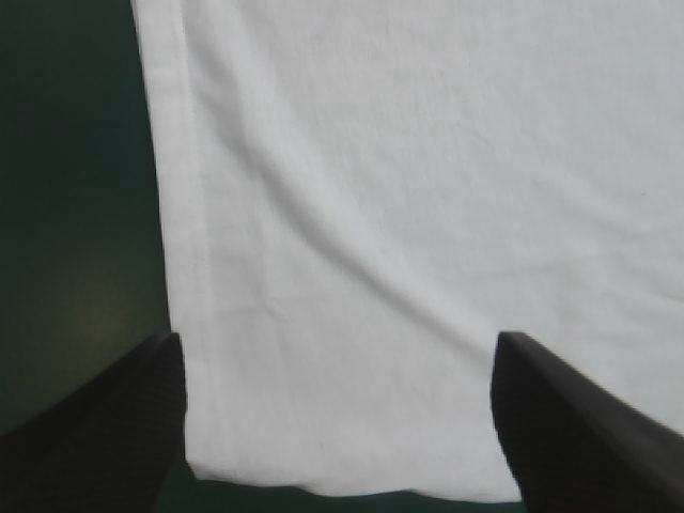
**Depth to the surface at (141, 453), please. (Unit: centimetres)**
9.7 cm.

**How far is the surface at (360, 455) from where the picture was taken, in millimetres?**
276 mm.

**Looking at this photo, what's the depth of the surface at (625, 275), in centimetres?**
28.0 cm.

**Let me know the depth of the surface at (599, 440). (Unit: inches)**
3.0 in.

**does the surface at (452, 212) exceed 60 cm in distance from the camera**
No.

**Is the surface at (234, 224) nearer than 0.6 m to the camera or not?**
Yes.

